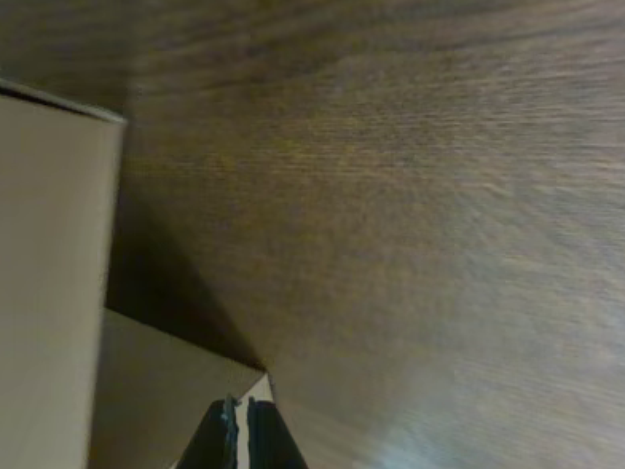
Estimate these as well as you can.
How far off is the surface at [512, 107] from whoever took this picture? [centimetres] Approx. 11.5 centimetres.
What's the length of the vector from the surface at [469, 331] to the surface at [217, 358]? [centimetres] Approx. 12.3 centimetres.
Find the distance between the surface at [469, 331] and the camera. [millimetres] Approx. 148 millimetres.
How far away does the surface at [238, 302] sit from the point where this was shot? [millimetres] Approx. 205 millimetres.
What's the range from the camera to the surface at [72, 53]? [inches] Approx. 7.6 inches.
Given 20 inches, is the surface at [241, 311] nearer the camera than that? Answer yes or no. Yes.
